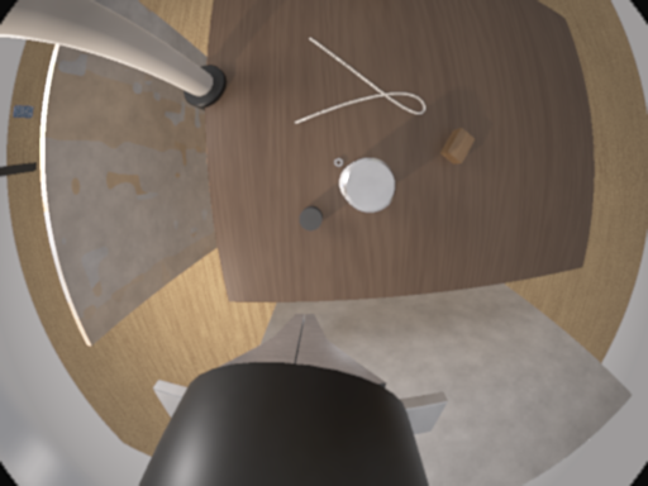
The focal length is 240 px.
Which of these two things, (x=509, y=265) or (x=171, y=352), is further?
(x=171, y=352)

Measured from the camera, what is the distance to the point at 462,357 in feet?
1.83

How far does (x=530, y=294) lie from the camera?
4.362ft

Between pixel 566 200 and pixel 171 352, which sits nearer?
pixel 566 200

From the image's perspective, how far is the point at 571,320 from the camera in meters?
1.42

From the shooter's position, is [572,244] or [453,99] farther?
[572,244]

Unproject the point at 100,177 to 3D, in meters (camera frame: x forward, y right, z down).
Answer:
(0.357, -0.487, -0.142)

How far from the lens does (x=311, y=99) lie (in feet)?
1.24

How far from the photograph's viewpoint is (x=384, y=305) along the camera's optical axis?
896 mm

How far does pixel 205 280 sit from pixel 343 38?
1.39 m

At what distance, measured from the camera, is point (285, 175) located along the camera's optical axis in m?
0.42

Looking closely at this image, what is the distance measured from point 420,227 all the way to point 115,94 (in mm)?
762

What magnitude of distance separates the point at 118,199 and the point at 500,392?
1.03 m

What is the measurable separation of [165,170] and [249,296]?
48.2 centimetres

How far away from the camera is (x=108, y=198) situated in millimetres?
386

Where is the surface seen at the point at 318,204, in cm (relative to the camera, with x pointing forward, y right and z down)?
(43.1, -1.0, -6.9)

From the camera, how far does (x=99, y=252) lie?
1.183 feet
